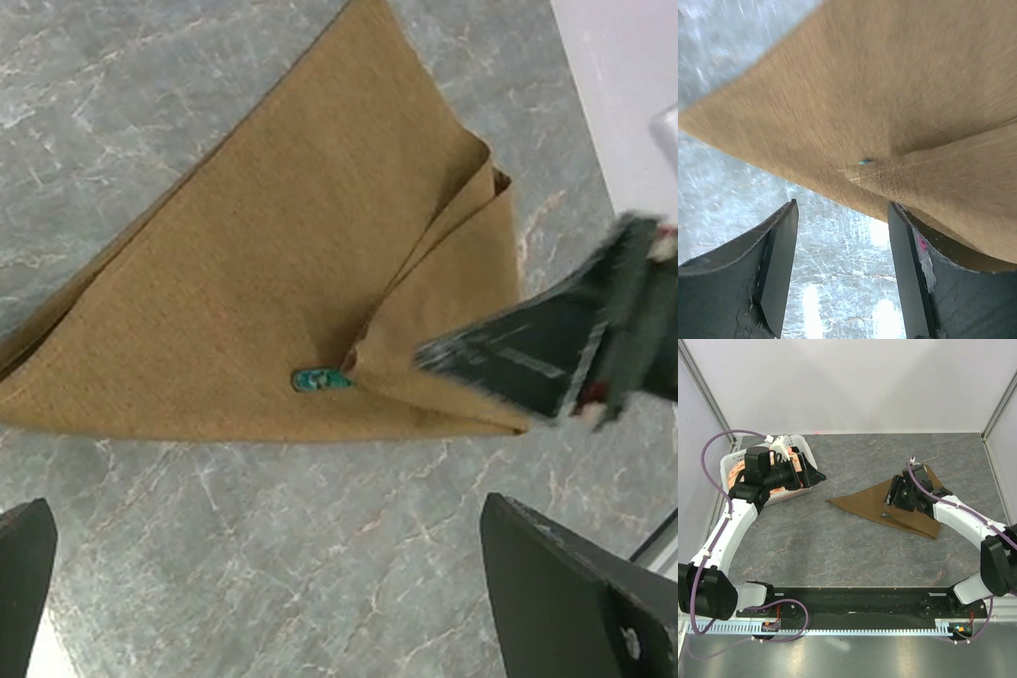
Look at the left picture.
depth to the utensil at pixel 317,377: 47.4 centimeters
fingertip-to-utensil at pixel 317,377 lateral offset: Right by 2.9 centimeters
